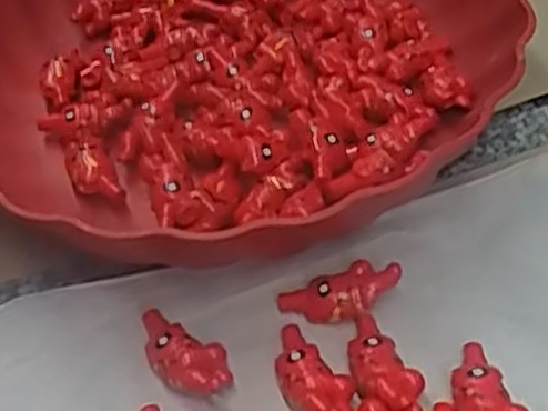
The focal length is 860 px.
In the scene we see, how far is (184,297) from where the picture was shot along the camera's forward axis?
31.1cm

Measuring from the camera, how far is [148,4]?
0.413 meters

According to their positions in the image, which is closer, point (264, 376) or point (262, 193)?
point (264, 376)

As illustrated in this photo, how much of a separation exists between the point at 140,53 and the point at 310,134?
10.1cm

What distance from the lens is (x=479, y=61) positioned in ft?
1.177

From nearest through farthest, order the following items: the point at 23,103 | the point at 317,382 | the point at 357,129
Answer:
the point at 317,382
the point at 357,129
the point at 23,103

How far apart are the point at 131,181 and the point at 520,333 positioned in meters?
0.159

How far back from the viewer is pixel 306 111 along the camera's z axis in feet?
1.116

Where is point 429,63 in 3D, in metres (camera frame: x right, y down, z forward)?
(0.065, -0.059, 0.363)

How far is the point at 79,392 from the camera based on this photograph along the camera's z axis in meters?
0.287

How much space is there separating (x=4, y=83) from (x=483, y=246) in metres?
0.227

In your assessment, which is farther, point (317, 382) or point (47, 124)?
point (47, 124)

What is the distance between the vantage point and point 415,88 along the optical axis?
0.357 m

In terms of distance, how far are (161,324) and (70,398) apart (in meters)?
0.038

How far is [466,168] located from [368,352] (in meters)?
0.101

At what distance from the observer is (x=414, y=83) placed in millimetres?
358

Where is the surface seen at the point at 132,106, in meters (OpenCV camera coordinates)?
(-0.059, -0.042, 0.360)

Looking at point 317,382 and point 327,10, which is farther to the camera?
point 327,10

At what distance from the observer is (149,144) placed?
13.74 inches

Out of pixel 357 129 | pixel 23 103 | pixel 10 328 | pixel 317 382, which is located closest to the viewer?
pixel 317 382

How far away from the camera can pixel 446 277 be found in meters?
0.313

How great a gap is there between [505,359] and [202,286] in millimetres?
106

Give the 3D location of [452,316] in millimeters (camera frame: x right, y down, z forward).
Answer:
(61, 38, 299)
